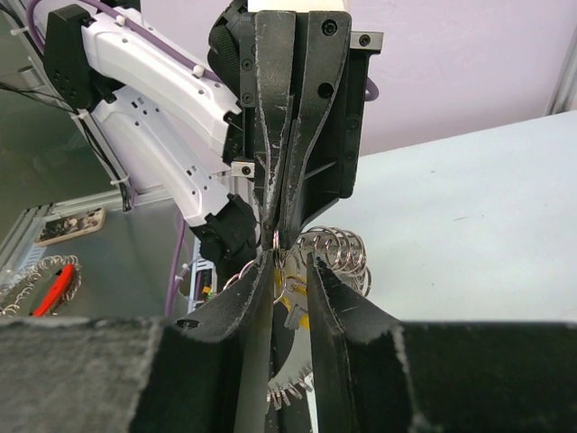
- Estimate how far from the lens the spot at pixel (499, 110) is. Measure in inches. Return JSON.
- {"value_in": 32}
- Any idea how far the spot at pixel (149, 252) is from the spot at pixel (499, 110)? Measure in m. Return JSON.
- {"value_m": 0.84}
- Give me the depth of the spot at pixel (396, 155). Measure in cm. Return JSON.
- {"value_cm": 77}
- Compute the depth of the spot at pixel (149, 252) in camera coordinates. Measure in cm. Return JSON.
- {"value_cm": 68}
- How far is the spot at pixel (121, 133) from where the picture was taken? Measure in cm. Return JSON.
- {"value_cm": 44}
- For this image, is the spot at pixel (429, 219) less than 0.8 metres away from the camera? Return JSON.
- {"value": true}
